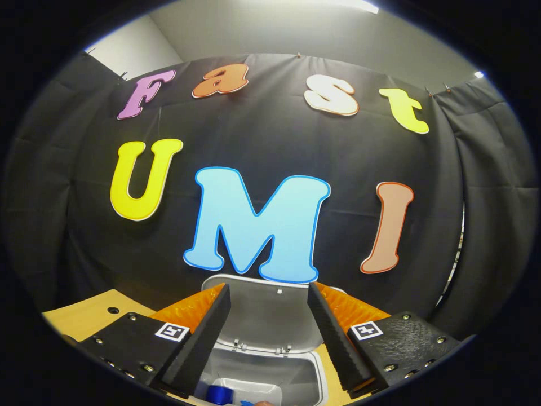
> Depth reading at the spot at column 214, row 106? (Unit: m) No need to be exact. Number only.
0.47
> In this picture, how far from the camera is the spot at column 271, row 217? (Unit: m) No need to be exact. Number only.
0.41
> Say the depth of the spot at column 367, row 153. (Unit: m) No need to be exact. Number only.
0.43
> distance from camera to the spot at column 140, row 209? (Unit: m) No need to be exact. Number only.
0.44
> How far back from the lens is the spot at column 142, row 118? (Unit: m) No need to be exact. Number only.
0.49
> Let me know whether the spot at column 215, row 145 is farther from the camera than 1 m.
no
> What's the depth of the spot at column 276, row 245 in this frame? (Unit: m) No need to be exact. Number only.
0.40
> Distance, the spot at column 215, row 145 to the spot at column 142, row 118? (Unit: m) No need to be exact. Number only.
0.40
